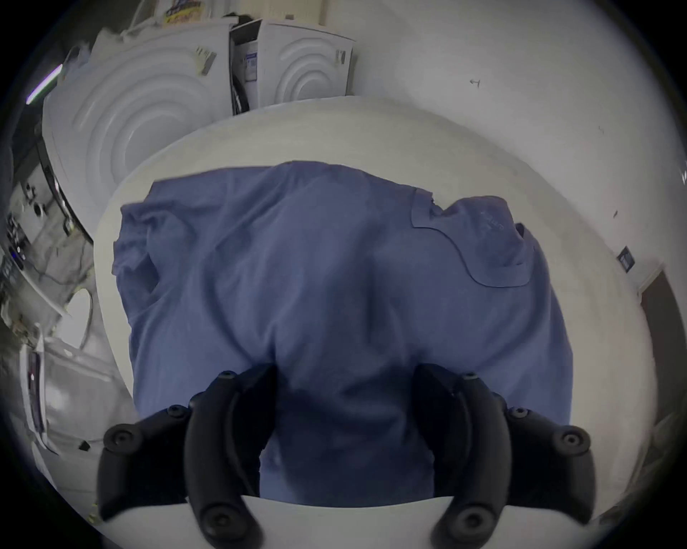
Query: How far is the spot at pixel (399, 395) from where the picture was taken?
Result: 11.7 centimeters.
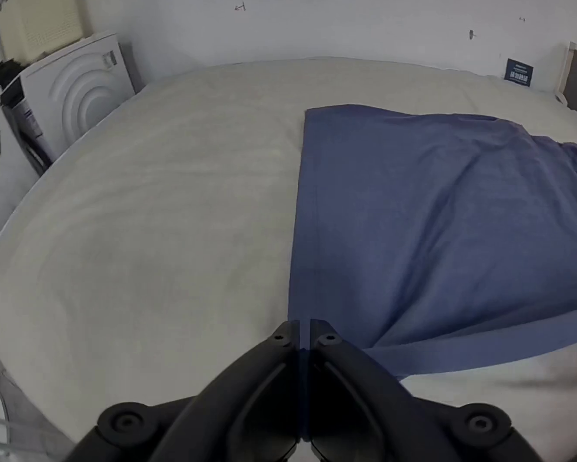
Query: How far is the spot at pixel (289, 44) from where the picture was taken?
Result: 82.7 centimeters.
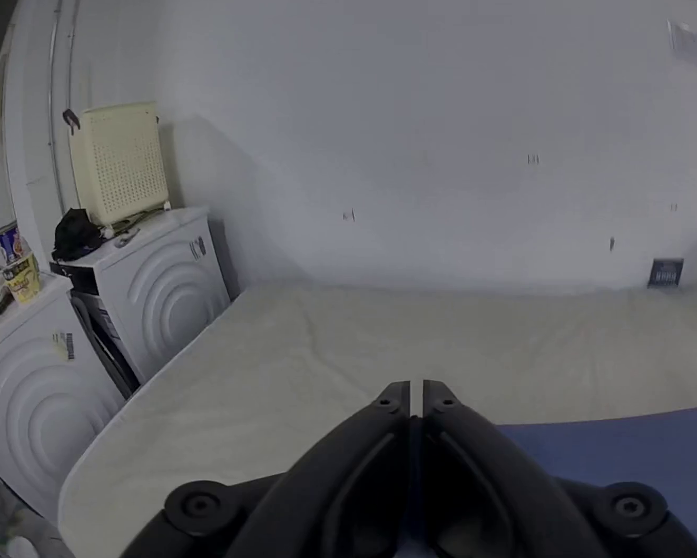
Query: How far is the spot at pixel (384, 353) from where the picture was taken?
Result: 76.8 centimeters.
